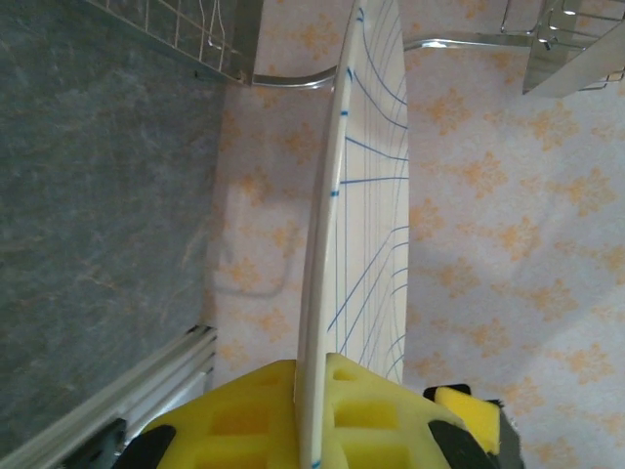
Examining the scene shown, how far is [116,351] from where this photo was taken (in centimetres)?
40.4

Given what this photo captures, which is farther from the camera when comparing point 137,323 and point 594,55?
point 137,323

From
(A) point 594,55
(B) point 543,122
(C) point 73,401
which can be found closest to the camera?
(A) point 594,55

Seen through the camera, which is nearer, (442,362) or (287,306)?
(442,362)

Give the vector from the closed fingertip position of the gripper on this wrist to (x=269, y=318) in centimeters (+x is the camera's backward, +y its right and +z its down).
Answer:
(-52.3, -6.3, 9.8)

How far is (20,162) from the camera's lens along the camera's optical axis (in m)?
0.261

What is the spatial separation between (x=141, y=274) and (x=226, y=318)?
0.811 ft

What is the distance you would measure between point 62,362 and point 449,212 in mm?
465

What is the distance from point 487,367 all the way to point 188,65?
0.543 meters

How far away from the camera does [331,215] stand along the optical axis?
0.236ft

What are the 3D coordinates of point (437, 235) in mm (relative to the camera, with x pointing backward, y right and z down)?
(-522, 177, 1)

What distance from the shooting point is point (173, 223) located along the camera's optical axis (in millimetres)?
453

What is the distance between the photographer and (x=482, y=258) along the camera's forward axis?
511 mm

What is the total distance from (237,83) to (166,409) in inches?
17.24

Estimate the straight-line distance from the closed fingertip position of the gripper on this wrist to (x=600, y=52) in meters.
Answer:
0.237

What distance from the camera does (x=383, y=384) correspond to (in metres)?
0.076

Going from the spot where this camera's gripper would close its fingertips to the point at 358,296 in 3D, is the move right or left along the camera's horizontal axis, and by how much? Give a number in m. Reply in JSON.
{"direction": "right", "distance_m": 0.020}

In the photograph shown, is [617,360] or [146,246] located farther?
[617,360]

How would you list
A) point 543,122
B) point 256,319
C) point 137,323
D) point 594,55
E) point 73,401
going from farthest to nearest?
1. point 256,319
2. point 543,122
3. point 137,323
4. point 73,401
5. point 594,55

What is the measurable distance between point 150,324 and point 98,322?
0.090 meters

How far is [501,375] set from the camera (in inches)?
20.90

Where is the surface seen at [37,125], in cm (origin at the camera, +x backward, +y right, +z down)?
(-26.7, -19.0, -7.7)

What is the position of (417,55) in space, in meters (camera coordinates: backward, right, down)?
(-0.490, 0.141, -0.231)

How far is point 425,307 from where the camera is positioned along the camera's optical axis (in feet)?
1.785

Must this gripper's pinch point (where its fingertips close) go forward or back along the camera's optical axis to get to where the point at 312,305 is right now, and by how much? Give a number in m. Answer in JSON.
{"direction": "back", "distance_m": 0.024}

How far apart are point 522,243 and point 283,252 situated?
330mm

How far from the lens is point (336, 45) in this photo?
0.514m
